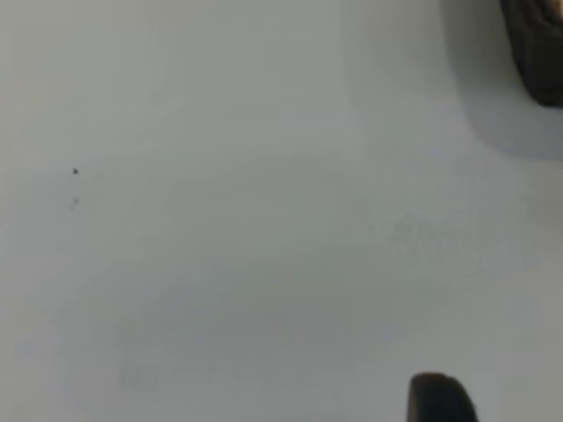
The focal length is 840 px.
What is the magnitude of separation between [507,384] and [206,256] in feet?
0.580

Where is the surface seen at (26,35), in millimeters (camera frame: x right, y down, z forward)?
(-164, -113, 552)

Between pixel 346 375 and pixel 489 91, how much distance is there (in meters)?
0.206

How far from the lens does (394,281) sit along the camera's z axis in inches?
18.33

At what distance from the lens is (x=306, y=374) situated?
1.446 ft

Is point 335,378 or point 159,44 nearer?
point 335,378

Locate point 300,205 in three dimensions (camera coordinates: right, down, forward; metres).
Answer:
(0.011, -0.003, 0.490)

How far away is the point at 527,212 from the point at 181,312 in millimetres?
206

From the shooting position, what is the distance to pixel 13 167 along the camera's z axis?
19.85 inches

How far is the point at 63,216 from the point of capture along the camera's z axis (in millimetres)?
488

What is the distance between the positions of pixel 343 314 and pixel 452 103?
156mm

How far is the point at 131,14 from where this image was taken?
559mm

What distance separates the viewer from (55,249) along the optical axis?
478 millimetres

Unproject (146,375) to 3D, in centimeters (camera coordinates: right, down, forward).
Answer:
(-7.1, 8.7, 44.1)

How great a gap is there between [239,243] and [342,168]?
7.8 centimetres

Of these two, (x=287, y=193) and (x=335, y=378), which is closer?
(x=335, y=378)

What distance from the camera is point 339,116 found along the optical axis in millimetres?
519

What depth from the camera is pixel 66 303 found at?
462mm

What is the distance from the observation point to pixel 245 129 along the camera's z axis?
1.691ft

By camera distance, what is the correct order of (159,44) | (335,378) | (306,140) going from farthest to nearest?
(159,44) > (306,140) > (335,378)

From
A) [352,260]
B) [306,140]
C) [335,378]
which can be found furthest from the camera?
[306,140]

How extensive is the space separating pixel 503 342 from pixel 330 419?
0.335 ft

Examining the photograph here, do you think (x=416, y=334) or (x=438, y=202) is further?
(x=438, y=202)
